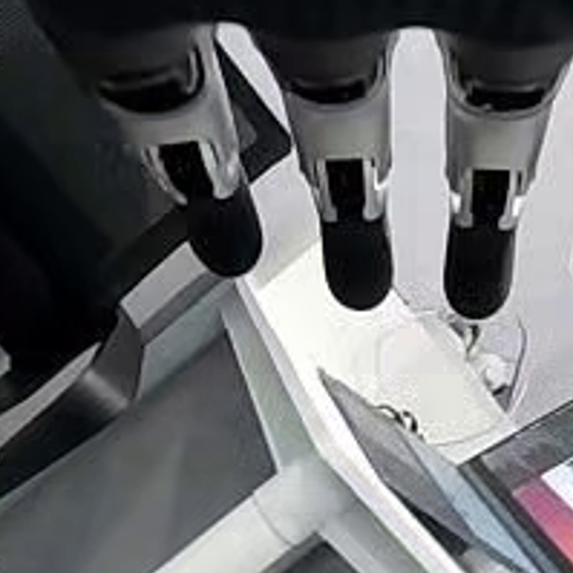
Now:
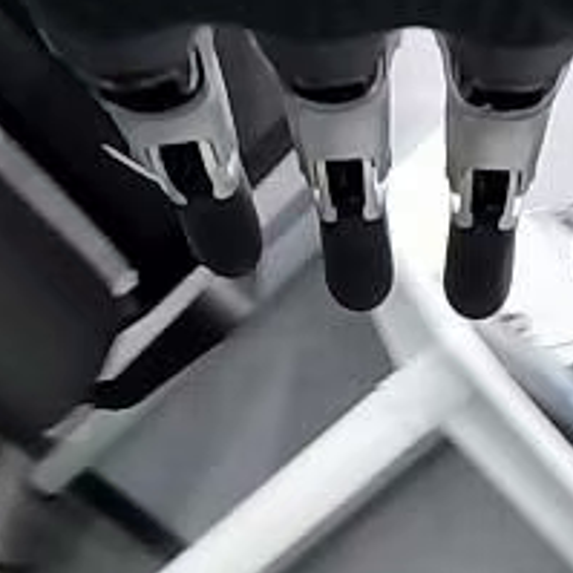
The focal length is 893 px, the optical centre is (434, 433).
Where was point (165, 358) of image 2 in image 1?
[41, 446]
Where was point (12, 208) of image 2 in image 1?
out of view
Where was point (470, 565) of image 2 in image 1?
out of view
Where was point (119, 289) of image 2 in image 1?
out of view
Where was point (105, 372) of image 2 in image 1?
out of view
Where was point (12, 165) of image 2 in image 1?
out of view
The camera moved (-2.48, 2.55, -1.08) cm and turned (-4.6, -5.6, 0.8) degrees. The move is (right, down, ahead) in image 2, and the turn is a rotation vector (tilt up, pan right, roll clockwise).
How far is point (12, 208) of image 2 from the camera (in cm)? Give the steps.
Match in image 1: out of view, so can't triangulate
Depth by eye ≈ 101.3 cm
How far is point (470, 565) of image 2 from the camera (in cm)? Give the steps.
Match in image 1: out of view, so can't triangulate
Depth by eye ≈ 121.4 cm
